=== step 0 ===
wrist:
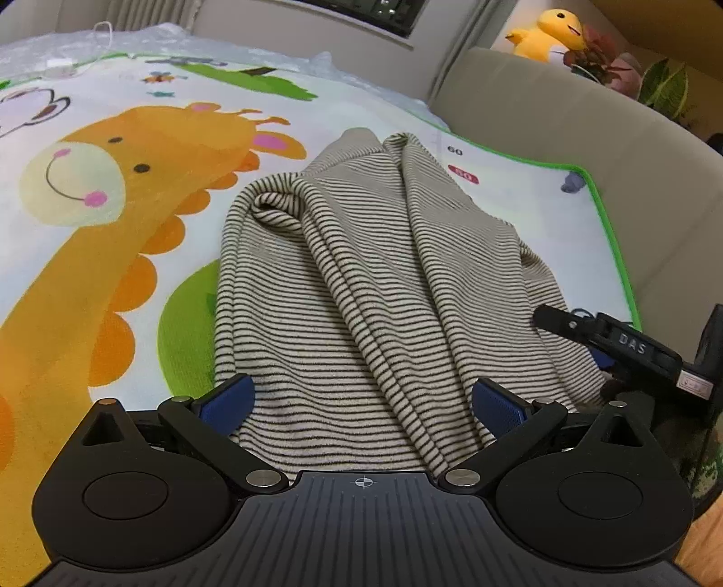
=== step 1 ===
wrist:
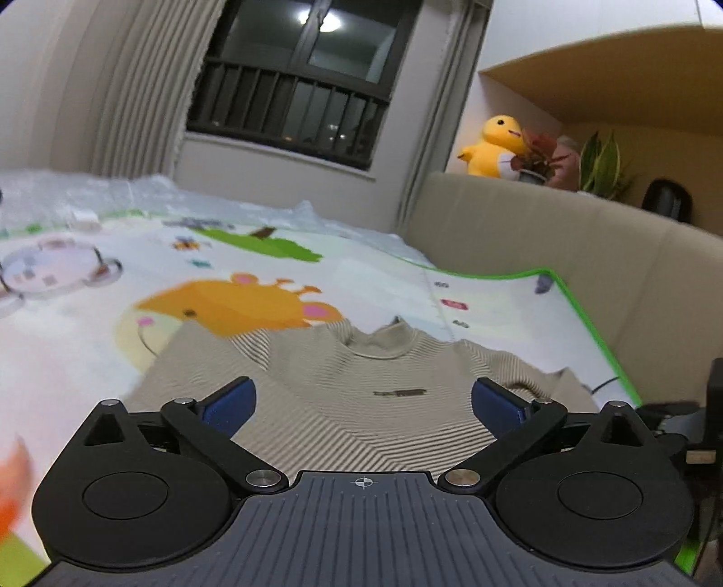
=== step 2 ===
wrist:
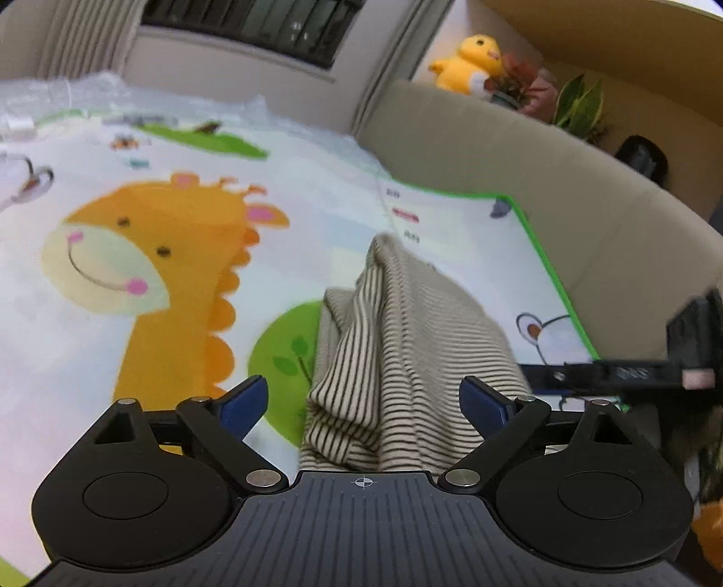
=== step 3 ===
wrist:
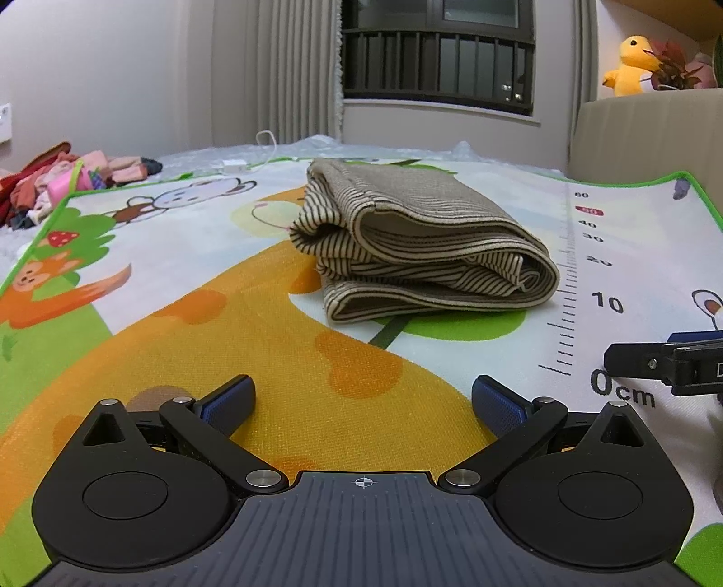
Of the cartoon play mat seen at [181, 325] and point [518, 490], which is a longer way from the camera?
cartoon play mat seen at [181, 325]
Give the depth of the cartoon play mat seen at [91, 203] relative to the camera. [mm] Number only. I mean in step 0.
165
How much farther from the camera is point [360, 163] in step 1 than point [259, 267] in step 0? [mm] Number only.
1950
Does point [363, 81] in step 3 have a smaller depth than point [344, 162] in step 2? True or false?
False.
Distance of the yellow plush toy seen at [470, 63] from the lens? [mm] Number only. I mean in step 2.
1005
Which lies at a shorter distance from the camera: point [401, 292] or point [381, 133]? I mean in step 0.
point [401, 292]
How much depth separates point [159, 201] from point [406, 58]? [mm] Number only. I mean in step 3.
1372
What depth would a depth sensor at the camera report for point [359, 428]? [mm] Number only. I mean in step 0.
142
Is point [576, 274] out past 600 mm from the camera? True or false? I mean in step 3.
False.
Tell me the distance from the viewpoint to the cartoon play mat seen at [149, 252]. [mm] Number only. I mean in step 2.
247
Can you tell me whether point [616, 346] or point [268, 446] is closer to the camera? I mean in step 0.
point [268, 446]
